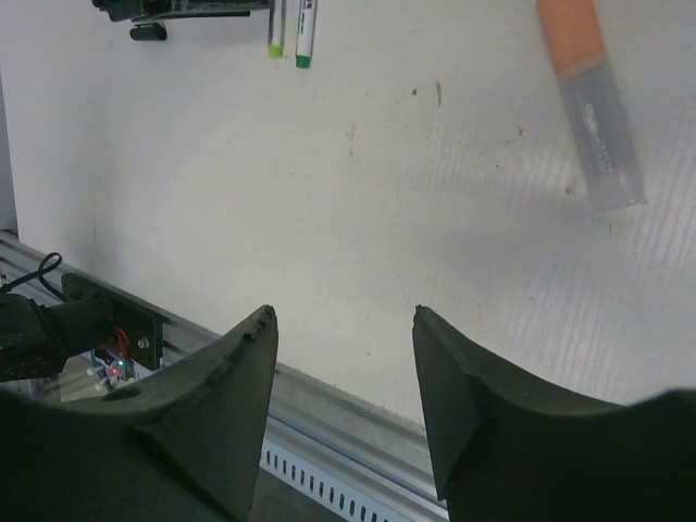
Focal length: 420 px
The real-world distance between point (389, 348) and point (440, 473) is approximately 21 cm.
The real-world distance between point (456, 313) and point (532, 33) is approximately 17 cm.
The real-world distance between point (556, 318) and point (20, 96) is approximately 66 cm.
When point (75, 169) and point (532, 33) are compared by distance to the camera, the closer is point (532, 33).
